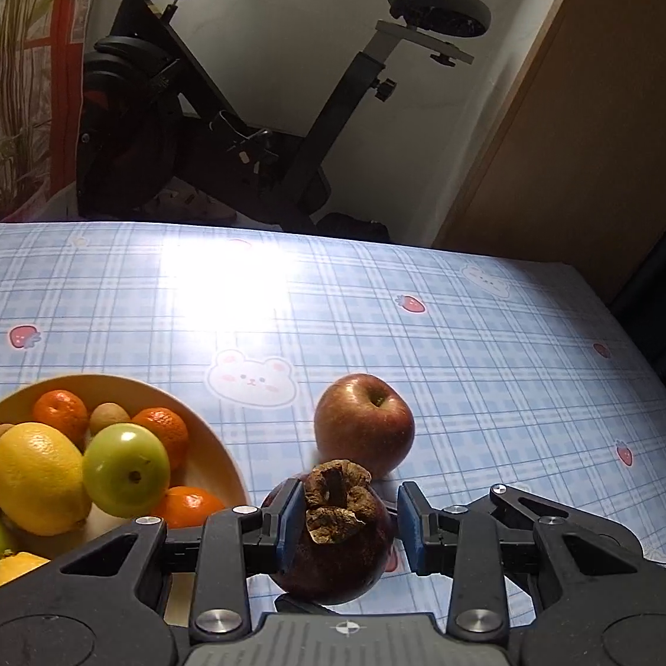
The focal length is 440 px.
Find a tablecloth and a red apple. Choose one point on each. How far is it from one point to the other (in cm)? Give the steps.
Tablecloth: pixel (228, 281), depth ~ 37.2 cm
Red apple: pixel (364, 426), depth ~ 25.1 cm
Gap in the image plane ~ 16.3 cm
Depth gap = 37.2 - 25.1 = 12.1 cm
Distance = sqrt(gap in the image plane**2 + depth gap**2) = sqrt(16.3**2 + 12.1**2) = 20.3 cm
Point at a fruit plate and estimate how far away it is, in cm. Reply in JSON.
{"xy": [213, 452], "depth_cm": 24.5}
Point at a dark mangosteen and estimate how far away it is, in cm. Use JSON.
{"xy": [337, 553], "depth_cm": 14.6}
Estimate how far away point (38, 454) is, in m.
0.17
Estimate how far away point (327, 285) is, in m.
0.41
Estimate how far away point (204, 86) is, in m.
0.77
